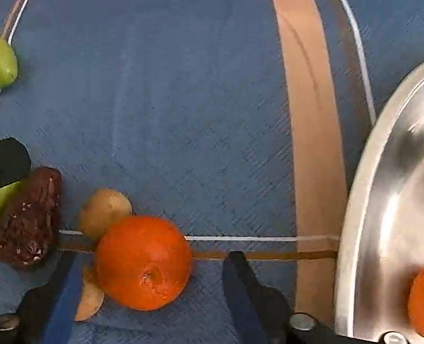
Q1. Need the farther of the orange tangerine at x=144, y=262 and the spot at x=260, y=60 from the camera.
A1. the spot at x=260, y=60

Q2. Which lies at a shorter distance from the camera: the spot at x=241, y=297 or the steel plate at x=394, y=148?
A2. the spot at x=241, y=297

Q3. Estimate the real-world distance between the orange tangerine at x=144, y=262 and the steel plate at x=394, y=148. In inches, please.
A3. 4.6 in

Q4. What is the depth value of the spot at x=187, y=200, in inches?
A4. 6.1 in

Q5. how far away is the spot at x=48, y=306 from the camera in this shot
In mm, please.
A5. 77 mm

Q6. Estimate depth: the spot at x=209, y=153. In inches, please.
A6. 6.4 in

